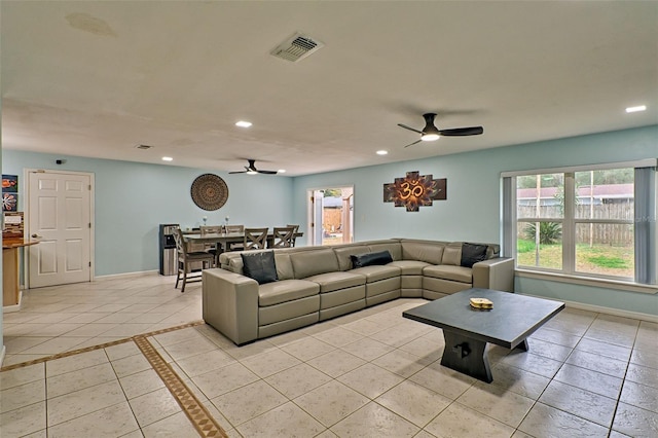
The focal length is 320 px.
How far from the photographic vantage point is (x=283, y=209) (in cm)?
917

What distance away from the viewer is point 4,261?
415 centimetres

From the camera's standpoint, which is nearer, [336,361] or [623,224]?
[336,361]

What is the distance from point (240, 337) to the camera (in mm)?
3146

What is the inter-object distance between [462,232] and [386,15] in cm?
464

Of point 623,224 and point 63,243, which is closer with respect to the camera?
point 623,224

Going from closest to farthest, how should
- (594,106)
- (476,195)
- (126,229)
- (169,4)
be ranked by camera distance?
(169,4) < (594,106) < (476,195) < (126,229)

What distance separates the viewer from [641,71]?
2.37 m

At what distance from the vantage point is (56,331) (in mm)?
3521

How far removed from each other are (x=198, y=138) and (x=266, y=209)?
4.39m

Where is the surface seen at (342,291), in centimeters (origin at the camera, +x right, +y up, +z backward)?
(18, -94, -410)

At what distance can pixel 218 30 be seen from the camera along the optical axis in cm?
184

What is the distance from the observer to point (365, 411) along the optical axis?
2.12 meters

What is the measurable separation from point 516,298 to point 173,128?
173 inches

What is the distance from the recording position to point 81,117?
345 cm

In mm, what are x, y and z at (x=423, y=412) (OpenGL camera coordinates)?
(632, -1301, -2117)

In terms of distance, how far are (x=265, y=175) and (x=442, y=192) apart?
15.6 ft

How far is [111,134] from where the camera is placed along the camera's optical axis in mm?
4176

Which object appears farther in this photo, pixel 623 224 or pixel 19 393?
pixel 623 224

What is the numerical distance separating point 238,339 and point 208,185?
529 cm

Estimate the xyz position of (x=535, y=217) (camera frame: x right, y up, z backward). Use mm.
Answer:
(3192, 24, -4883)

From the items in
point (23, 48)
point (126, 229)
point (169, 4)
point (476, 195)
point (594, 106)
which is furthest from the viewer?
point (126, 229)

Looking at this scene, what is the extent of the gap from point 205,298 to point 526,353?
3.48m
